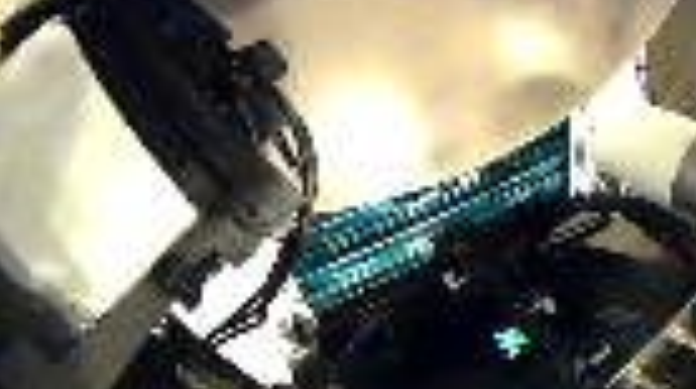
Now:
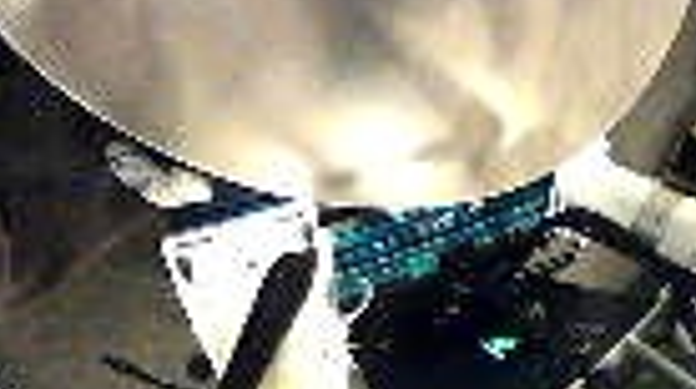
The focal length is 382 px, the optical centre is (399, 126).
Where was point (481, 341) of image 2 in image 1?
[494, 331]
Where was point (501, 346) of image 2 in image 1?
[515, 340]
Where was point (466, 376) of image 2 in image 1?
[469, 377]
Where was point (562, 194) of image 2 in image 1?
[583, 146]
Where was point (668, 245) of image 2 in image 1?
out of view
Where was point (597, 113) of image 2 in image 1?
[607, 44]
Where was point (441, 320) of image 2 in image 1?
[450, 306]
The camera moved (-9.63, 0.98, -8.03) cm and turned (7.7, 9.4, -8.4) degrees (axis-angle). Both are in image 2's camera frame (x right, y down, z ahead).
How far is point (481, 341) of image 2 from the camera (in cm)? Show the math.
Same point in image 1: (494, 331)
Lens distortion: too large to triangulate
Estimated depth ~ 42.9 cm
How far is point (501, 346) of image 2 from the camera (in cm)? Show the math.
Same point in image 1: (515, 340)
Lens distortion: too large to triangulate
Estimated depth ~ 41.3 cm
